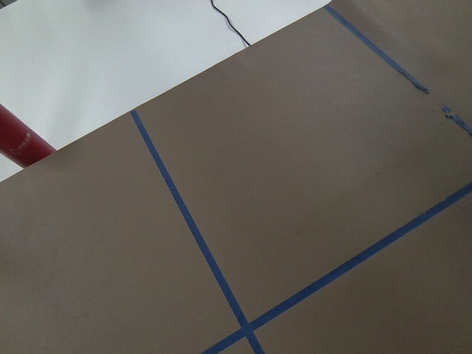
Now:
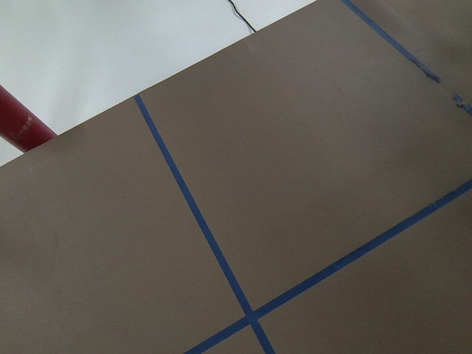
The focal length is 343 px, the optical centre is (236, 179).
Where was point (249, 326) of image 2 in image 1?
[245, 338]
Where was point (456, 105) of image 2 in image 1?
[445, 116]
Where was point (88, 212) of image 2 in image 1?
[86, 227]
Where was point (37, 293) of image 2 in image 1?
[37, 307]
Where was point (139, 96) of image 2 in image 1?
[135, 111]
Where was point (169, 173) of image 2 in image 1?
[165, 187]
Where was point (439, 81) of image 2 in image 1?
[428, 93]
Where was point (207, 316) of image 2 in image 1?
[203, 328]
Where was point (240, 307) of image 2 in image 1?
[235, 319]
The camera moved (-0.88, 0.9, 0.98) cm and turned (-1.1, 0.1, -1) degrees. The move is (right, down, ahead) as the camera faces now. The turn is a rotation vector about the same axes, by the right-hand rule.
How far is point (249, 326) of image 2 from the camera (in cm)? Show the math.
Match in image 1: (245, 338)
Lens distortion: small
Corrected for the turn = (245, 338) rotated by (1.1, -0.1, 1) degrees = (242, 330)
Disparity in x = 242 - 249 = -7 px, too small to triangulate
Depth by eye ≈ 40.2 cm
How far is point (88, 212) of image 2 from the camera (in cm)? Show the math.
Match in image 1: (86, 227)
Lens distortion: small
Corrected for the turn = (86, 227) rotated by (1.1, -0.1, 1) degrees = (85, 218)
Disparity in y = 218 - 212 = 6 px, too small to triangulate
Depth by eye ≈ 49.9 cm
